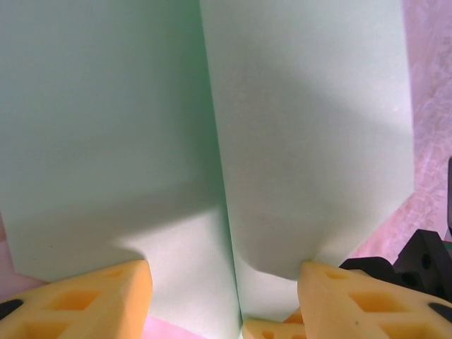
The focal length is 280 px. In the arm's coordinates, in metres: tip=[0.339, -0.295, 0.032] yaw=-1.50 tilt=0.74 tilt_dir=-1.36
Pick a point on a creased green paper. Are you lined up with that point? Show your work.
Creased green paper: at (304, 126)
Spot straight below the gripper: (203, 257)
Offset right in the image: about 0.020 m
Offset up in the image: about 0.049 m
Image right, in the arm's axes = (cos(yaw), sin(yaw)) = (cos(-1.50), sin(-1.50)) = (0.071, -0.997)
Image up, in the arm's axes = (-sin(yaw), cos(yaw)) = (0.997, 0.071)
Move = offset right * image right + offset up * image up = 0.020 * (0.071, -0.997) + 0.049 * (0.997, 0.071) = (0.050, -0.016) m
New position = tip + move = (0.339, -0.295) + (0.050, -0.016) = (0.389, -0.311) m
Distance to move = sqrt(0.050^2 + (-0.016)^2) = 0.052 m
Lined up (within 0.02 m)? 0.052 >= 0.02, so no
